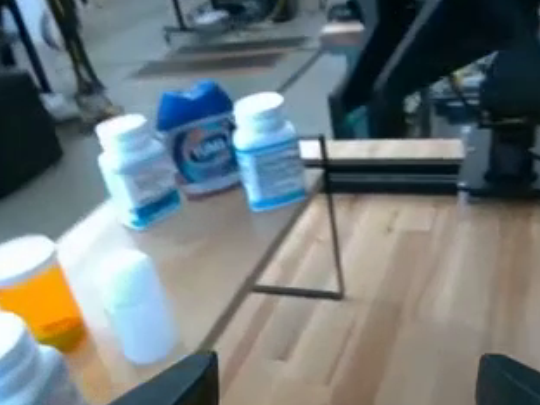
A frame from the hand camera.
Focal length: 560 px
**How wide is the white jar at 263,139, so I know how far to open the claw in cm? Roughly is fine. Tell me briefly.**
5 cm

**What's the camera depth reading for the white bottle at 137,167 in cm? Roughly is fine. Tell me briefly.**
Maybe 45 cm.

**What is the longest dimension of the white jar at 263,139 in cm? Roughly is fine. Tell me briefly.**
9 cm end to end.

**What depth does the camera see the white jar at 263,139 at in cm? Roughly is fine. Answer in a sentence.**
It's roughly 44 cm from the lens.

